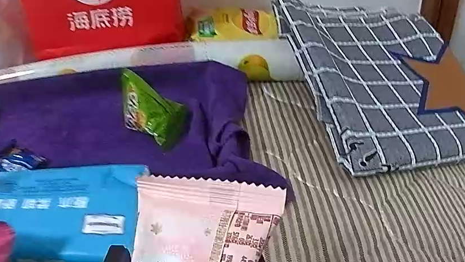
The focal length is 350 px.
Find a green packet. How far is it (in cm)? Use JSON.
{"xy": [153, 111], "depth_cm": 35.1}
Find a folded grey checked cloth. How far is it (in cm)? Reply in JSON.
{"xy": [376, 80], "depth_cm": 38.0}
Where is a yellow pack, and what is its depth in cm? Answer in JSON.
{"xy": [235, 24], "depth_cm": 50.4}
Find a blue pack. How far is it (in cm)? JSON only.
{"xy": [59, 222], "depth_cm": 22.1}
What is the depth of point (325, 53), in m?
0.369
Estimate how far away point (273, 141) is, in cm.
36.7
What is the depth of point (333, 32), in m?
0.442
